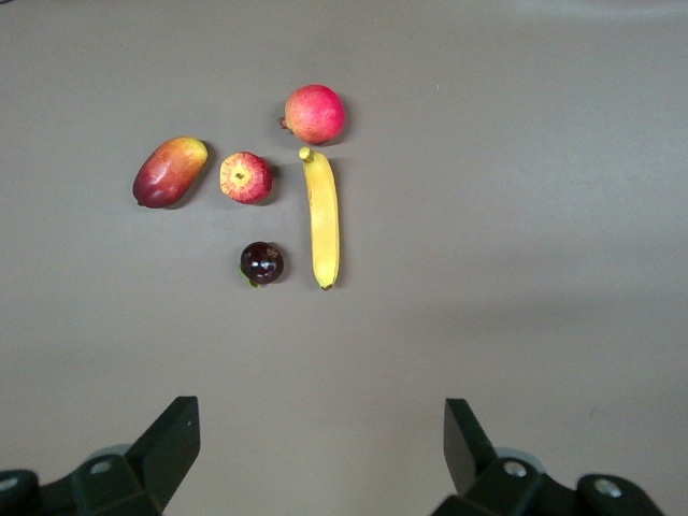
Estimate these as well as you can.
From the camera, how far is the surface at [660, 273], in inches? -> Approximately 23.2 inches.
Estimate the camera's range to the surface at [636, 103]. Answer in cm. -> Around 57.2 centimetres.
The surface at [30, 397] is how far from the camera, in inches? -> I'd say 25.8 inches.
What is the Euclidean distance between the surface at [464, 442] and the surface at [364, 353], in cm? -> Straight line: 50.8 centimetres.
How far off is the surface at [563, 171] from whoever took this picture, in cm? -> About 58.4 centimetres.
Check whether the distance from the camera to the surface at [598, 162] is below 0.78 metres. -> Yes.
